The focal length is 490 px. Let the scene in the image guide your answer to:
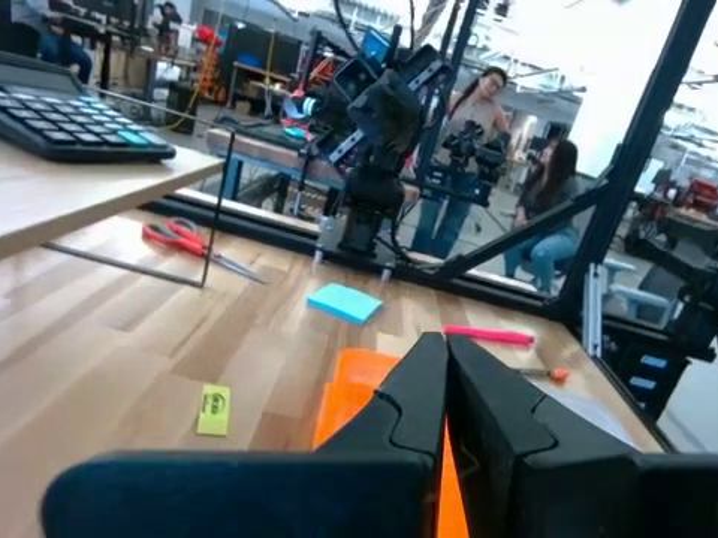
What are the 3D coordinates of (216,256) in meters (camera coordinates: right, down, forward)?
(-0.185, -0.017, 0.659)

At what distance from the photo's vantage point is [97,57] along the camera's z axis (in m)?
3.638

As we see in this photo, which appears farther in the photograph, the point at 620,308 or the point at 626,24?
the point at 626,24

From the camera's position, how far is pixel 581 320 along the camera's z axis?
2.475 ft

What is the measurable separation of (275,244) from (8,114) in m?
0.435

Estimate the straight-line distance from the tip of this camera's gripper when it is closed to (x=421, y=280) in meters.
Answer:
0.669

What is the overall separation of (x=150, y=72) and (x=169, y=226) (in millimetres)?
3545

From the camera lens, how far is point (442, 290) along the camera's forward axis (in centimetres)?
77.5

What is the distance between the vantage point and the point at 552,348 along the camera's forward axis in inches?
25.54

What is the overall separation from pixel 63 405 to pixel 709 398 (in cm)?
316.7

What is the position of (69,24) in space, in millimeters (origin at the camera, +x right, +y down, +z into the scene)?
(-1981, -1688, 3553)

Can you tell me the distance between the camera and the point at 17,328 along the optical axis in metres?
0.411

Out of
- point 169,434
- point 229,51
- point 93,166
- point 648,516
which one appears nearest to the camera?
point 648,516

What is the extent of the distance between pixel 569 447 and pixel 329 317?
0.517 m

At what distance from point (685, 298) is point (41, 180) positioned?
2.881 feet

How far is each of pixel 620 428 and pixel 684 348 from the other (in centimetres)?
40.9

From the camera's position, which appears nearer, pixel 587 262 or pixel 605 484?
pixel 605 484

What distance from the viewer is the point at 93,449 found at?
12.25 inches

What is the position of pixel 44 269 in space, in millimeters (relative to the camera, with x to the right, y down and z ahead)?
(-311, 1, 513)

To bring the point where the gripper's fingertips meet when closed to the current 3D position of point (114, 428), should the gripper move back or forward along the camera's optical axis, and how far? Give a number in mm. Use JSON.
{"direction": "forward", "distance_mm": 224}

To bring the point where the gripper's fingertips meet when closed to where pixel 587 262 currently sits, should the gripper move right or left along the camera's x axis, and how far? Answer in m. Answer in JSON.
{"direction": "right", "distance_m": 0.345}

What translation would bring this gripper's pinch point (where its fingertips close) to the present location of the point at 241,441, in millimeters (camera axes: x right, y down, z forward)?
(-102, 100, 238)

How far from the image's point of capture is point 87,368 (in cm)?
38.5

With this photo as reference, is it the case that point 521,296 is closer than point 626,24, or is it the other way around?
point 521,296

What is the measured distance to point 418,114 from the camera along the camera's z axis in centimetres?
61.9

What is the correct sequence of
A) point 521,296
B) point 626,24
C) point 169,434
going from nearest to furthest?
point 169,434 < point 521,296 < point 626,24

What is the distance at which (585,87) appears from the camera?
10.870ft
